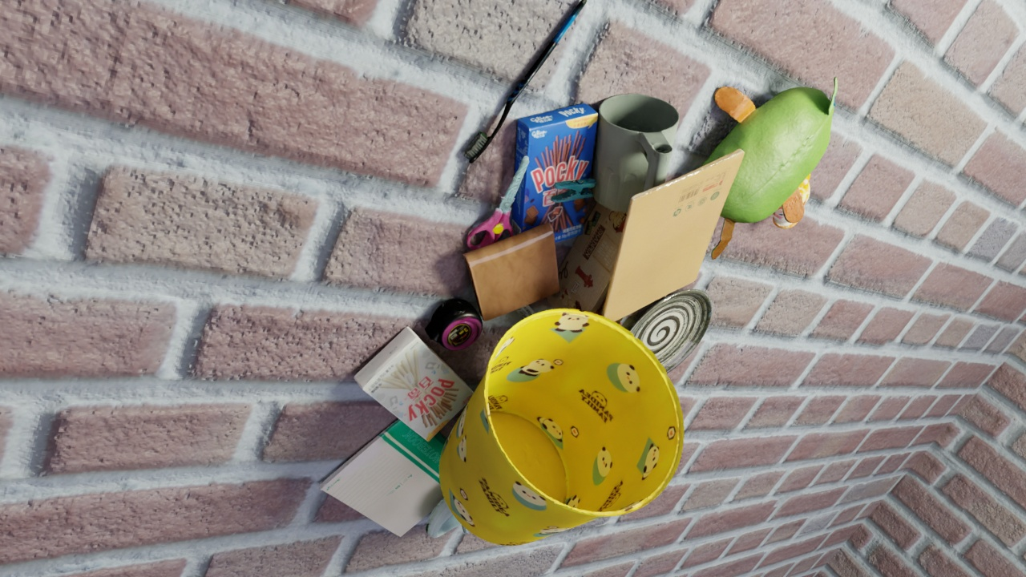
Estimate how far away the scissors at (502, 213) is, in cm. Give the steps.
Edge pixels: (528, 158), (465, 245)
Real size across the view ~ 11.4 cm
Size in pixels = sqrt((528 - 465)**2 + (245 - 158)**2) = 107 px
Focal length ~ 740 px
Distance = focal length * real size / size in pixels = 740 * 11.4 / 107 = 78.8 cm
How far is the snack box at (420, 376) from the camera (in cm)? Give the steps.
Edge pixels: (378, 351), (448, 422)
Real size across the view ~ 11.8 cm
Size in pixels = sqrt((448 - 378)**2 + (422 - 351)**2) = 100 px
Distance = focal length * real size / size in pixels = 740 * 11.8 / 100 = 87.3 cm
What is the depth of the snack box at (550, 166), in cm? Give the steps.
Edge pixels: (569, 105), (557, 242)
Real size across the view ~ 14.9 cm
Size in pixels = sqrt((569 - 557)**2 + (242 - 105)**2) = 138 px
Distance = focal length * real size / size in pixels = 740 * 14.9 / 138 = 79.9 cm
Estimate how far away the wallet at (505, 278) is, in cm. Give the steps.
Edge pixels: (473, 288), (556, 257)
Real size across the view ~ 10.0 cm
Size in pixels = sqrt((556 - 473)**2 + (288 - 257)**2) = 89 px
Distance = focal length * real size / size in pixels = 740 * 10.0 / 89 = 83.1 cm
